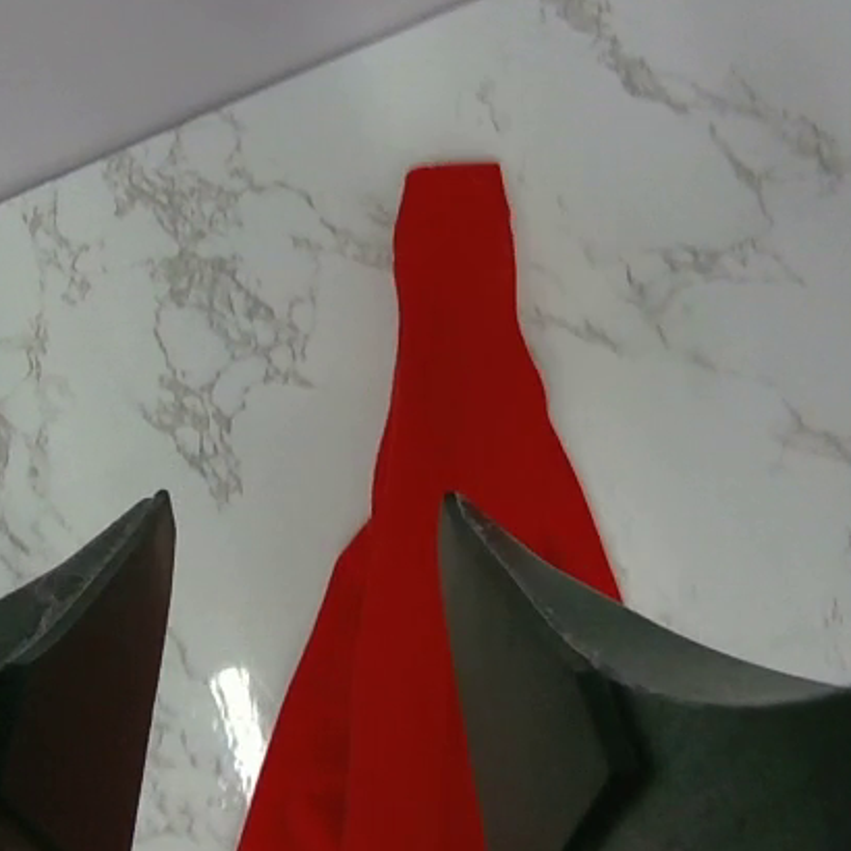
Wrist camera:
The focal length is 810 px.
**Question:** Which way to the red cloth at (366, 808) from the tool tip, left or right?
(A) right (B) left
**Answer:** A

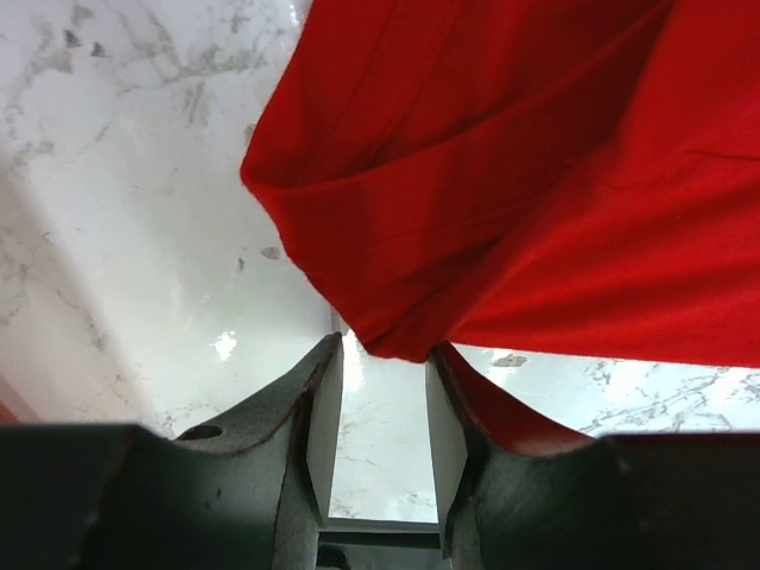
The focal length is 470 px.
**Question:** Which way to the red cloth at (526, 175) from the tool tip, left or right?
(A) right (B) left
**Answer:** A

